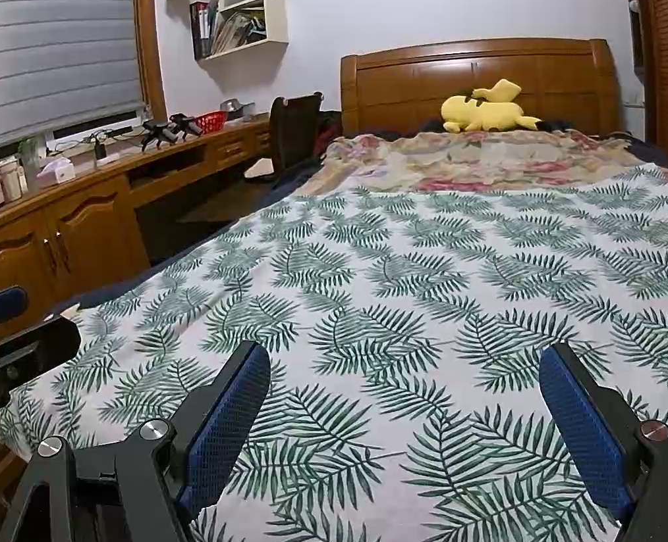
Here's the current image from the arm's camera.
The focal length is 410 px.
Operator: At what distance from the camera does the chair at (292,127) appear (meters)?
Robot: approx. 1.67 metres
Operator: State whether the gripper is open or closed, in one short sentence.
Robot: The gripper is open.
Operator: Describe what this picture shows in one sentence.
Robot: A gripper with blue-padded fingers is in front of a bed with a white and green leaf-print cover, with a yellow plush toy by the wooden headboard and a long wooden desk and cabinets along the left wall.
Operator: how much behind the surface at (573,50) is the surface at (250,34)
(in meters)
Robot: approx. 0.82 metres
